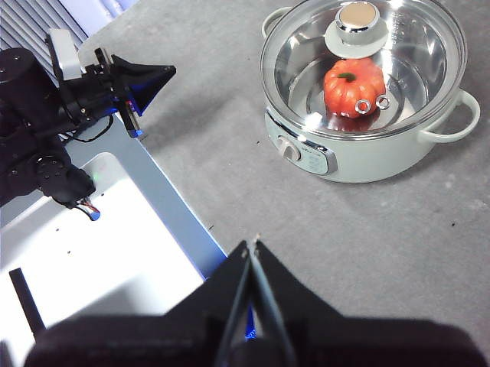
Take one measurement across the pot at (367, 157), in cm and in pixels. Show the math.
True size ≈ 23.1 cm
Edge pixels: (263, 91), (466, 91)
Size in the image = 466 − 263 = 203 px
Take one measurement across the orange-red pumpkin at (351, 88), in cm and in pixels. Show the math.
True size ≈ 7.8 cm
Edge pixels: (323, 90), (385, 87)
Size in the image = √((385 − 323)² + (90 − 87)²) = 62 px
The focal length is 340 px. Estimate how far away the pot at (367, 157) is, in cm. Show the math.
Depth = focal length × true size ÷ size in the image = 340 × 23.1 ÷ 203 = 38.7 cm
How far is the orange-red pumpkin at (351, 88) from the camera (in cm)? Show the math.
Depth = focal length × true size ÷ size in the image = 340 × 7.8 ÷ 62 = 42.8 cm
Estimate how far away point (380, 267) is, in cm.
44.4
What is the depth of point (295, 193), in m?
0.513
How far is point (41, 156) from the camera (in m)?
0.449
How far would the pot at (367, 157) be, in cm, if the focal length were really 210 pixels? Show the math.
Depth = focal length × true size ÷ size in the image = 210 × 23.1 ÷ 203 = 23.9 cm
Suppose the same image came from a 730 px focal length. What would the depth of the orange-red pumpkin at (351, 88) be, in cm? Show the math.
Depth = focal length × true size ÷ size in the image = 730 × 7.8 ÷ 62 = 91.8 cm
